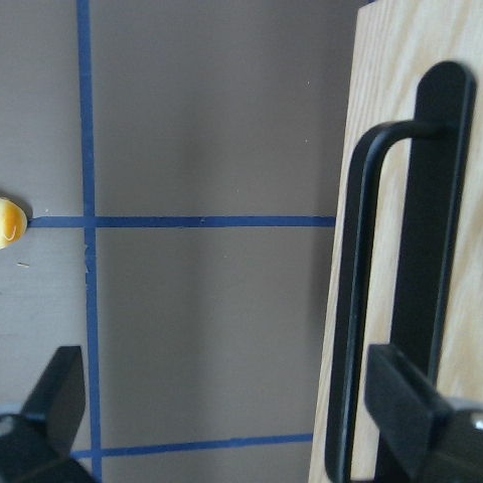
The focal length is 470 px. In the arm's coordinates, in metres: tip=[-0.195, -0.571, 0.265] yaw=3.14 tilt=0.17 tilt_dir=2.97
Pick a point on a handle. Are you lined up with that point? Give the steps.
Handle: pixel (438, 130)
Where the gripper would land: (159, 214)
Error right in the image ≈ 0.104 m
Error up in the image ≈ 0.072 m
Image right, in the arm's axes = (cos(yaw), sin(yaw)) = (cos(3.14), sin(3.14)) = (-1.000, 0.002)
Image up, in the arm's axes = (-sin(yaw), cos(yaw)) = (-0.002, -1.000)
Move = error right · image right + error up · image up = 0.104 · (-1.000, 0.002) + 0.072 · (-0.002, -1.000) = (-0.104, -0.072) m
Target = tip + move = (-0.195, -0.571) + (-0.104, -0.072) = (-0.299, -0.643) m
Length of the move = √((-0.104)² + (-0.072)²) = 0.126 m
Lined up (within 0.02 m)? 0.126 ≥ 0.02, so no
